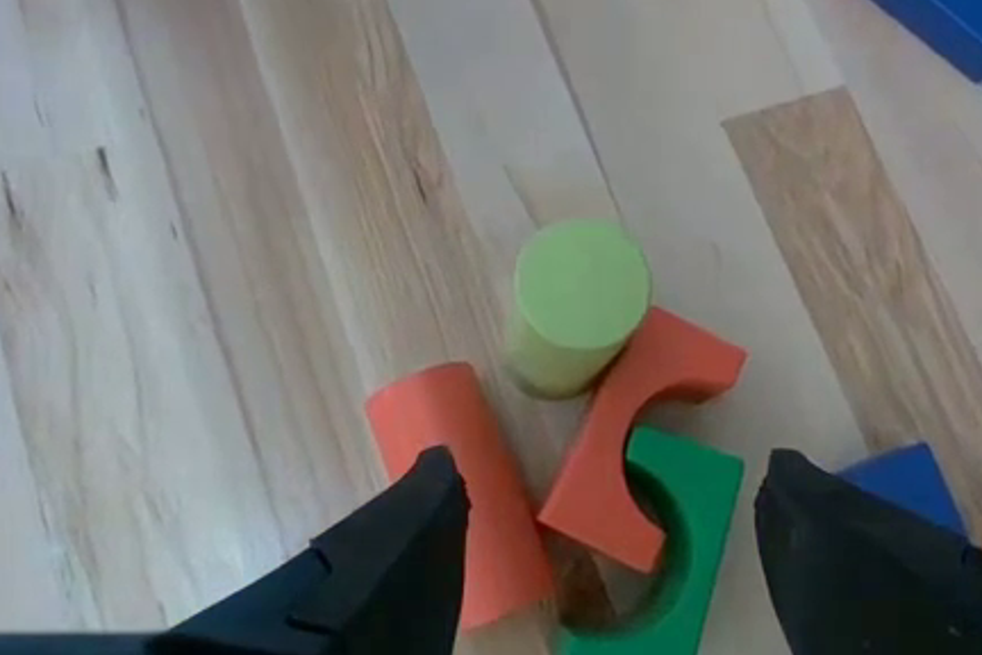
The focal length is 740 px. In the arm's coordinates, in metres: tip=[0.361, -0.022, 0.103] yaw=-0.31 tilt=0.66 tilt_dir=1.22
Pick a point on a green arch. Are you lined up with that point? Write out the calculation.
Green arch: pixel (671, 571)
Spot straight below the gripper: (577, 528)
Gap right in the picture ≈ 0.024 m
Gap up in the picture ≈ -0.010 m
Picture right, in the arm's axes = (cos(yaw), sin(yaw)) = (cos(-0.31), sin(-0.31)) = (0.952, -0.305)
Picture up, in the arm's axes = (-sin(yaw), cos(yaw)) = (0.305, 0.952)
Move = gap right * picture right + gap up * picture up = 0.024 * (0.952, -0.305) + (-0.010) * (0.305, 0.952) = (0.020, -0.017) m
Target = tip + move = (0.361, -0.022) + (0.020, -0.017) = (0.381, -0.039) m
Distance to move = sqrt(0.020^2 + (-0.017)^2) = 0.026 m
Lined up (within 0.02 m)? 0.026 >= 0.02, so no
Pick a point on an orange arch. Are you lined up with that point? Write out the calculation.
Orange arch: pixel (623, 419)
Spot straight below the gripper: (577, 528)
Gap right in the picture ≈ 0.012 m
Gap up in the picture ≈ 0.026 m
Picture right, in the arm's axes = (cos(yaw), sin(yaw)) = (cos(-0.31), sin(-0.31)) = (0.952, -0.305)
Picture up, in the arm's axes = (-sin(yaw), cos(yaw)) = (0.305, 0.952)
Move = gap right * picture right + gap up * picture up = 0.012 * (0.952, -0.305) + 0.026 * (0.305, 0.952) = (0.019, 0.021) m
Target = tip + move = (0.361, -0.022) + (0.019, 0.021) = (0.380, -0.001) m
Distance to move = sqrt(0.019^2 + 0.021^2) = 0.028 m
Lined up (within 0.02 m)? 0.028 >= 0.02, so no
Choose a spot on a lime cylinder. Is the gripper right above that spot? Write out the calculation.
Lime cylinder: pixel (569, 305)
Spot straight below the gripper: (577, 528)
Gap right in the picture ≈ -0.003 m
Gap up in the picture ≈ 0.042 m
Picture right, in the arm's axes = (cos(yaw), sin(yaw)) = (cos(-0.31), sin(-0.31)) = (0.952, -0.305)
Picture up, in the arm's axes = (-sin(yaw), cos(yaw)) = (0.305, 0.952)
Move = gap right * picture right + gap up * picture up = -0.003 * (0.952, -0.305) + 0.042 * (0.305, 0.952) = (0.010, 0.041) m
Target = tip + move = (0.361, -0.022) + (0.010, 0.041) = (0.371, 0.019) m
Distance to move = sqrt(0.010^2 + 0.041^2) = 0.042 m
Lined up (within 0.02 m)? 0.042 >= 0.02, so no
